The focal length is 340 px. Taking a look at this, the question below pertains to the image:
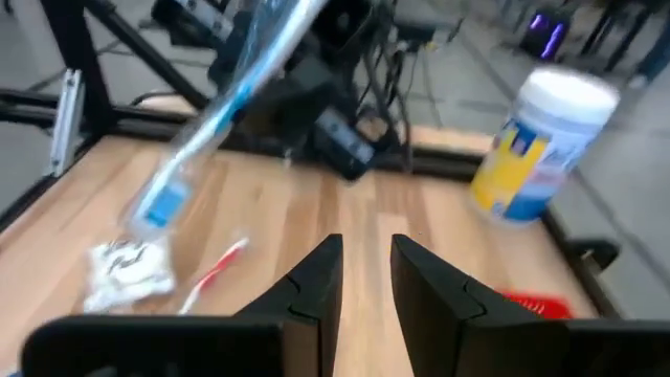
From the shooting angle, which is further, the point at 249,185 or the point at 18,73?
the point at 18,73

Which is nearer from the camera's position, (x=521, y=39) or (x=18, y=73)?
(x=18, y=73)

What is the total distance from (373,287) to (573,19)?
198.67 inches

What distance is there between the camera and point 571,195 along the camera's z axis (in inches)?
82.34

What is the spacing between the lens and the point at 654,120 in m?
3.186

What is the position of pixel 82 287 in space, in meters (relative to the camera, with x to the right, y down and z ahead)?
(-0.265, 0.103, 0.354)

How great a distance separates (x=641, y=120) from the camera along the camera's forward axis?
10.316 ft

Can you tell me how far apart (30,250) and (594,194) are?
265.3 cm

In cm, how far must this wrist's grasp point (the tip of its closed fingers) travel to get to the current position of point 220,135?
10.7

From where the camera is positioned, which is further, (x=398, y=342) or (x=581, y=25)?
(x=581, y=25)

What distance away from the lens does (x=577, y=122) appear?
39.9cm

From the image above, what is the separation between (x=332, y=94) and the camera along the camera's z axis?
0.224m

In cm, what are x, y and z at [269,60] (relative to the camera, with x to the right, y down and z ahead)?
(-3.3, -6.5, 17.1)

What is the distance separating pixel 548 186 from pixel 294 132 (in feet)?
1.288

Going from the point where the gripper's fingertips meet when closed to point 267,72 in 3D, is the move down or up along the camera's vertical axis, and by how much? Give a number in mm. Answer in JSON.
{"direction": "up", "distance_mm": 77}

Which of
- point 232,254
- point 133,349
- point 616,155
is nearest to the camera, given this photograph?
point 133,349

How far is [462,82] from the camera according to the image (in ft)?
10.805

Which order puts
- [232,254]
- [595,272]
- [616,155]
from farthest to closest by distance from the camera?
[616,155] → [595,272] → [232,254]

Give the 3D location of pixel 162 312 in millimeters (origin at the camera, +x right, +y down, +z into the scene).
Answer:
(-176, 125, 344)

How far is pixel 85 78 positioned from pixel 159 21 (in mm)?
360

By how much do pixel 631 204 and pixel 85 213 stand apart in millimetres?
2741

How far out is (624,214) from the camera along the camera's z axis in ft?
6.617

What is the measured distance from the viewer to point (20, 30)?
2.671 metres

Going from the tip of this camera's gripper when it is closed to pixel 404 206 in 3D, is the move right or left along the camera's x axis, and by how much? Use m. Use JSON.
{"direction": "right", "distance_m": 0.096}

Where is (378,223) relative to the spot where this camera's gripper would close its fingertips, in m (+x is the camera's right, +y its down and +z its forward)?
(0.052, 0.030, 0.378)

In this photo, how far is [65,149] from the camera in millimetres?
477

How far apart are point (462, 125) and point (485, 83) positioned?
41.39 inches
